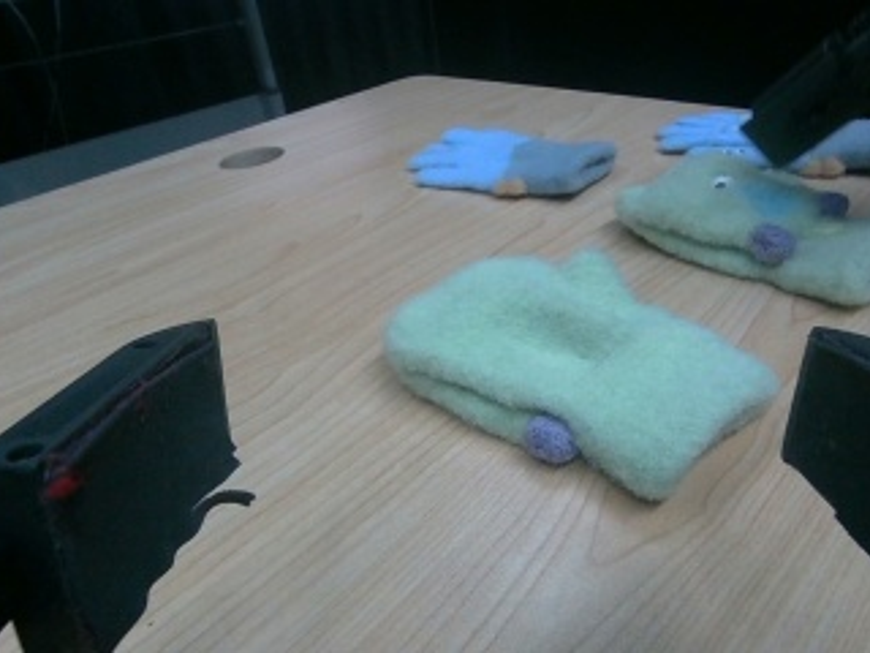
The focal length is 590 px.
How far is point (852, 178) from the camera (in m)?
0.307
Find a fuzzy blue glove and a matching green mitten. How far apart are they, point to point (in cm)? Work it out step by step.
Fuzzy blue glove: at (496, 161), depth ≈ 35.3 cm
Matching green mitten: at (564, 365), depth ≈ 17.8 cm
Offset in the image plane ≈ 11.1 cm
Depth offset = 35.3 − 17.8 = 17.5 cm
Total distance = √(offset in the image plane² + depth offset²) = √(11.1² + 17.5²) = 20.7 cm
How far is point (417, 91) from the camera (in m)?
0.573
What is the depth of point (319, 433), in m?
0.192
